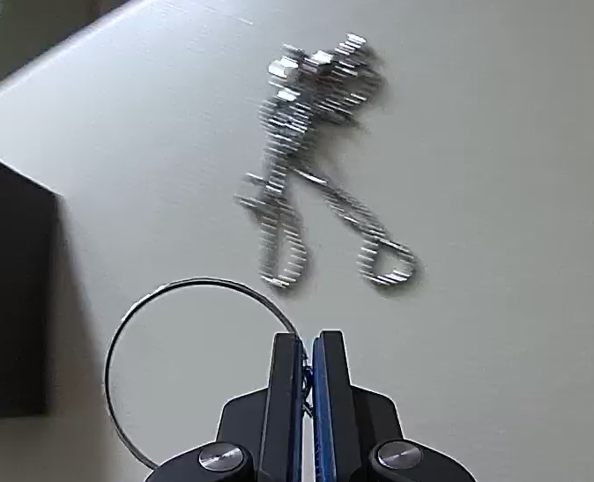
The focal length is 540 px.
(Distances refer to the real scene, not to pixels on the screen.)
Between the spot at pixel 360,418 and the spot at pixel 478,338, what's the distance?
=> That's roughly 7.5 centimeters.
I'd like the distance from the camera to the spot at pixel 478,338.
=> Roughly 15.1 centimeters.
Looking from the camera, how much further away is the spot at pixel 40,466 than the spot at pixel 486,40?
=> It's 2.8 centimeters farther away.
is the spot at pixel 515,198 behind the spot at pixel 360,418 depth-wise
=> yes
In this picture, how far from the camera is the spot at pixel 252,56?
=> It's about 23.4 centimeters away.
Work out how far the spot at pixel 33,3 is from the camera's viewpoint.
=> Close to 53.8 centimeters.
